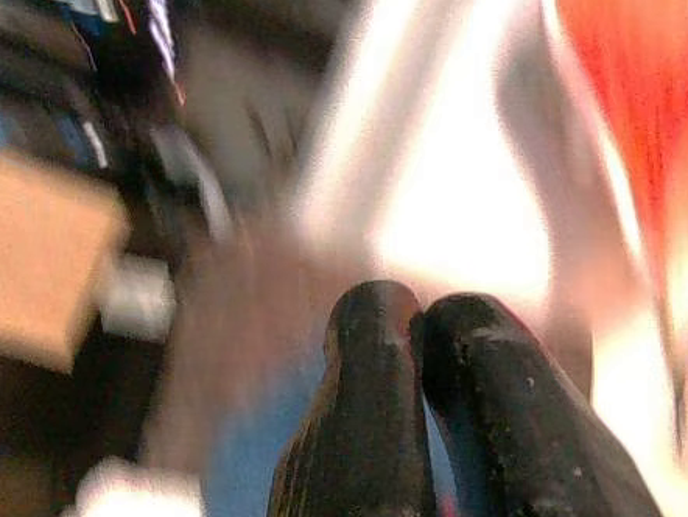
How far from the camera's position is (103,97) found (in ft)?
2.72

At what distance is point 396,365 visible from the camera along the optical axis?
0.07 meters

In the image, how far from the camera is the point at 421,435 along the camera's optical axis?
0.06 metres

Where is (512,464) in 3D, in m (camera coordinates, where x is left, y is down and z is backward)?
(-0.016, 0.020, -0.059)

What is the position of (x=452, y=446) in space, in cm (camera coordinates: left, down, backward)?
(-1.2, 2.1, -7.1)

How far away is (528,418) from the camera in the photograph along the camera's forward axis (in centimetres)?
6.2

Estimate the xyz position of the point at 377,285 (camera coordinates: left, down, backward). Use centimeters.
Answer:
(-0.5, 0.4, -9.2)

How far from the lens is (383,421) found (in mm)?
62

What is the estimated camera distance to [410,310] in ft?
0.29

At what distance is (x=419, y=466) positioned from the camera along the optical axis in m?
0.06

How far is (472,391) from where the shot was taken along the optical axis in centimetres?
6.9

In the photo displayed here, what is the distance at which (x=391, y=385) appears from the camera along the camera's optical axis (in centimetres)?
6.7

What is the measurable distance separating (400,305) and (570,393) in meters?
0.03
